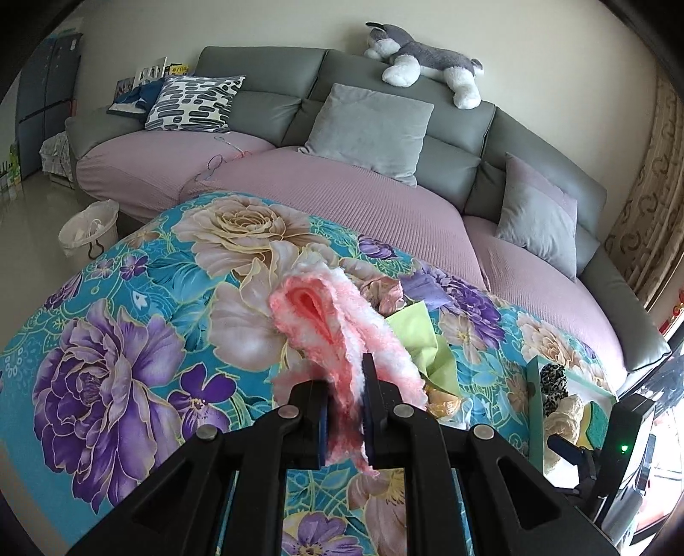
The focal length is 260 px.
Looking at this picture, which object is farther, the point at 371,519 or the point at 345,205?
the point at 345,205

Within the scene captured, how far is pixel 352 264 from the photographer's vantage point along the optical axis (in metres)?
0.389

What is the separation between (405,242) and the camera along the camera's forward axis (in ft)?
1.646

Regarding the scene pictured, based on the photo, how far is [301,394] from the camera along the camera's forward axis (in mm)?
92

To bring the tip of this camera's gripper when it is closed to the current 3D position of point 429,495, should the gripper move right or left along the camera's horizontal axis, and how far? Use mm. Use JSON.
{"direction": "right", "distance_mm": 21}

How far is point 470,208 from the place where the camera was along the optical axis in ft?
3.003

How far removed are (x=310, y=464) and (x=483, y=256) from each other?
72.2 cm

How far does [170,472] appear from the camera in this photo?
4.7 centimetres

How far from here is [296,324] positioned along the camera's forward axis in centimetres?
12.0

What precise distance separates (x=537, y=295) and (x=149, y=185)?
1.082 metres

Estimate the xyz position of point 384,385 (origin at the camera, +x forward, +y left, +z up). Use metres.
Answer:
(0.095, -0.017, -0.034)

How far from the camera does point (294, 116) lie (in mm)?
908

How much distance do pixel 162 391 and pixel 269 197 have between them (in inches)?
16.48

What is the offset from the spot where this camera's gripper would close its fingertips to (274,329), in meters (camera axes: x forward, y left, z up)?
(0.139, 0.070, -0.002)

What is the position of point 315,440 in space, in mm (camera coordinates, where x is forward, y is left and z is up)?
(71, 8, -44)

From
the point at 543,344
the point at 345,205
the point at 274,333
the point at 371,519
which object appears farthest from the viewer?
the point at 345,205

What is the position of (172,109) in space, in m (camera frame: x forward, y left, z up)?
(0.690, 0.675, 0.743)

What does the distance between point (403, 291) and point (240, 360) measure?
231 millimetres

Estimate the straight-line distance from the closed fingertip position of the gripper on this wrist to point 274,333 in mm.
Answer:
153

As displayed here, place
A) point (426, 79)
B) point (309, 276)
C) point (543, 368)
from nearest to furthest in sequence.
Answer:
point (309, 276) < point (543, 368) < point (426, 79)

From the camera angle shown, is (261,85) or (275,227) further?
(261,85)

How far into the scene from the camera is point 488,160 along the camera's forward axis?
86.6cm

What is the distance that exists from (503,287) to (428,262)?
8.91 inches

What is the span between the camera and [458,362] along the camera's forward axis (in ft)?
1.006

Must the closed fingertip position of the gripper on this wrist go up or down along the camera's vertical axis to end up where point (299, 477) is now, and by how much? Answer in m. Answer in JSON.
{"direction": "down", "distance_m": 0.112}

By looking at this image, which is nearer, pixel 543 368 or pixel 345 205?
pixel 543 368

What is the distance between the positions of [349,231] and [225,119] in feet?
2.866
